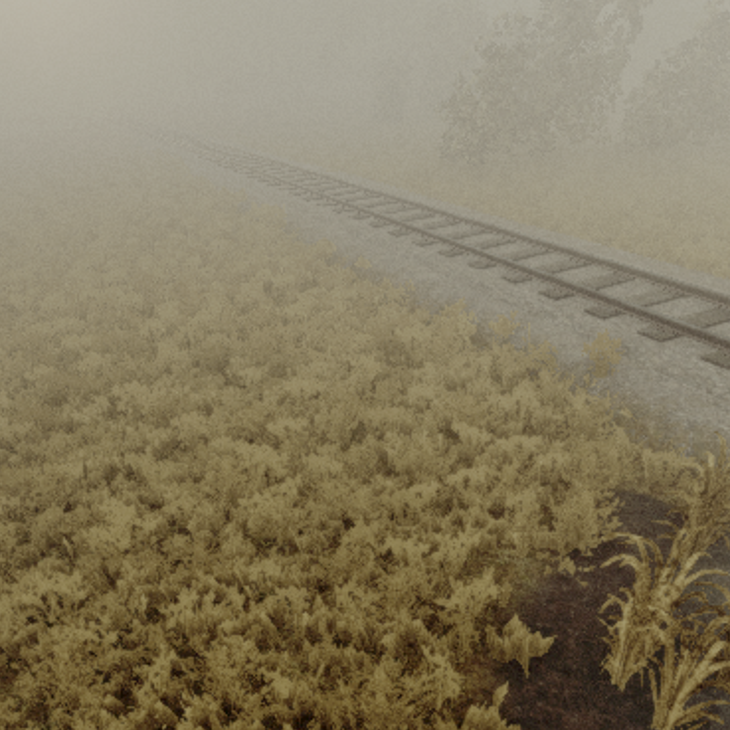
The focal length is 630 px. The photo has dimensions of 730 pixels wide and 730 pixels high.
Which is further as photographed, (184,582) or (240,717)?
(184,582)

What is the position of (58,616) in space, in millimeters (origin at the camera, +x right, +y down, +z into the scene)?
(-3340, 2735, 6400)

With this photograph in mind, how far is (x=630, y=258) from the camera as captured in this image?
15.3 m

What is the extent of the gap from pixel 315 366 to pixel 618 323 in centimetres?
535

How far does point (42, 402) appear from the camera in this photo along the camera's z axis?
34.7ft

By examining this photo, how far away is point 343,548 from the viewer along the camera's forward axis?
650 centimetres

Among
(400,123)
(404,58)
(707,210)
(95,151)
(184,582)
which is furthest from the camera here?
(404,58)

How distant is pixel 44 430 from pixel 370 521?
19.3 ft

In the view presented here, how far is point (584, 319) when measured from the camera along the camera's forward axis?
38.7 ft

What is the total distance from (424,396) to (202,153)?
29.4m

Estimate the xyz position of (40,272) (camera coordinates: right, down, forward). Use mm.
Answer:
(-9369, -2578, 18142)

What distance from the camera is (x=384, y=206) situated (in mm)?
21068

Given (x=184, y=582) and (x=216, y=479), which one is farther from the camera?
(x=216, y=479)

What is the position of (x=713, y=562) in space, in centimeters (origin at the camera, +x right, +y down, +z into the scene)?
(386, 224, 707)

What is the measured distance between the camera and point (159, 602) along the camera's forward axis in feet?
22.2

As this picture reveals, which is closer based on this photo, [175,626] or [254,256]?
[175,626]

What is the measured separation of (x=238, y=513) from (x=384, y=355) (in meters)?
5.09

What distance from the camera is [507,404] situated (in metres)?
9.54

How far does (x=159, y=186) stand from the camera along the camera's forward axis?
28.7 metres

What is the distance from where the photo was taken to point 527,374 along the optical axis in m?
10.8

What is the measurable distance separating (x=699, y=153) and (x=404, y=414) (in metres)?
22.7

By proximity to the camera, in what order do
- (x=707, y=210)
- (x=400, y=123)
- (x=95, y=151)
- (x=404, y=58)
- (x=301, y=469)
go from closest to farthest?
(x=301, y=469) < (x=707, y=210) < (x=95, y=151) < (x=400, y=123) < (x=404, y=58)
